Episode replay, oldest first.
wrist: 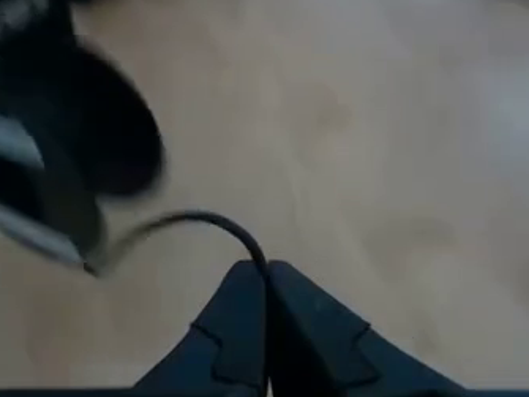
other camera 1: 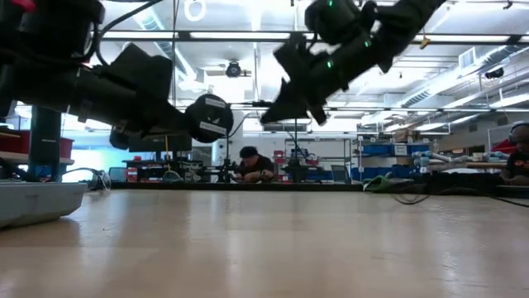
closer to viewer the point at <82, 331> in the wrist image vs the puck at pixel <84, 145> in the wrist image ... The puck at pixel <84, 145> in the wrist image
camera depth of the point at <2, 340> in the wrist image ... 10 inches
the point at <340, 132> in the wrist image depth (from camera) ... 12 inches
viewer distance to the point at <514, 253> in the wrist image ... 10 inches
